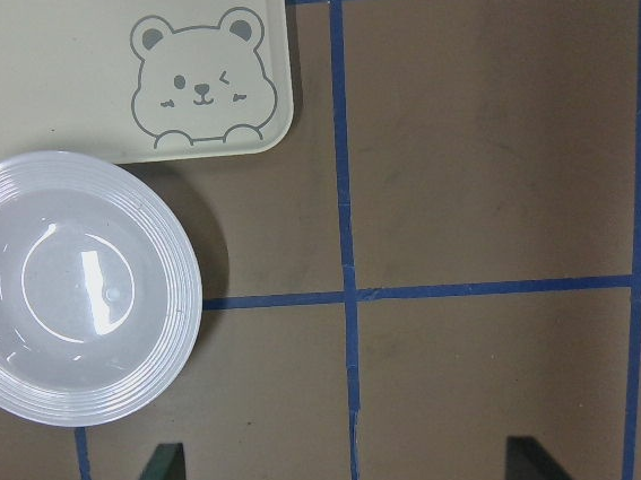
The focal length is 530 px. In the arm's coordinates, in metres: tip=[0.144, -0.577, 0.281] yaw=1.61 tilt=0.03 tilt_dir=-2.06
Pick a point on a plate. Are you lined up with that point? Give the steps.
Plate: pixel (70, 295)
Going straight down, the gripper lands at: (327, 298)
Gap right in the image ≈ -0.217 m
Gap up in the image ≈ 0.008 m
Image right, in the arm's axes = (cos(yaw), sin(yaw)) = (cos(1.61), sin(1.61)) = (-0.039, 0.999)
Image up, in the arm's axes = (-sin(yaw), cos(yaw)) = (-0.999, -0.039)
Move = gap right · image right + gap up · image up = -0.217 · (-0.039, 0.999) + 0.008 · (-0.999, -0.039) = (0.000, -0.217) m
Target = tip + move = (0.144, -0.577) + (0.000, -0.217) = (0.144, -0.794) m
Distance to move = √(0.000² + (-0.217)²) = 0.217 m
Lined up (within 0.02 m)? 0.217 ≥ 0.02, so no
